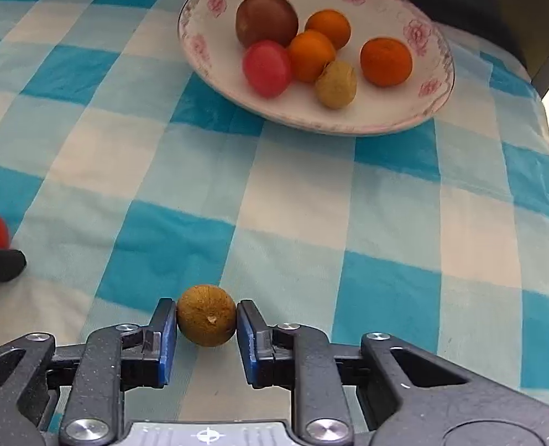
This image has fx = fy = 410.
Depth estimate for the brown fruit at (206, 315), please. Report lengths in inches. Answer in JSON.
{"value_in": 5.4}

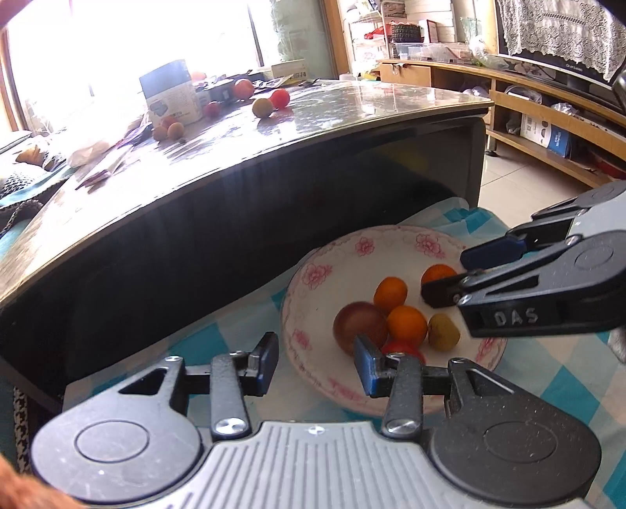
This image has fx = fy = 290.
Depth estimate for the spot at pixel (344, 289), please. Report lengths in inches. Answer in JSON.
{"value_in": 10.4}

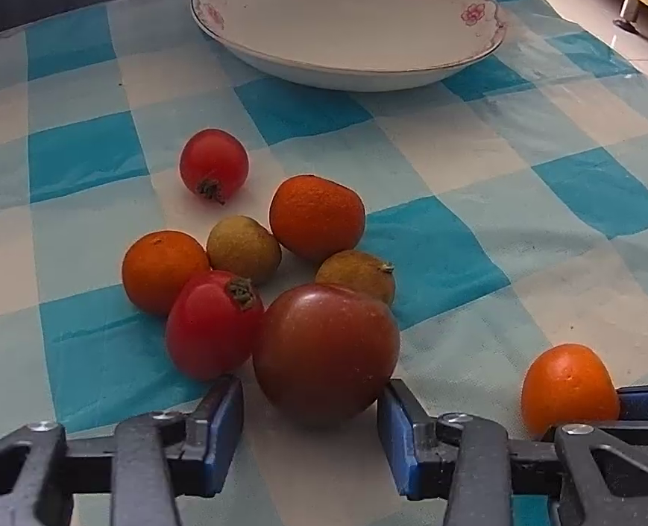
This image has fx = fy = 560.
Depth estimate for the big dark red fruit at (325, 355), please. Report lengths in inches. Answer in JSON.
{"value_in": 5.2}

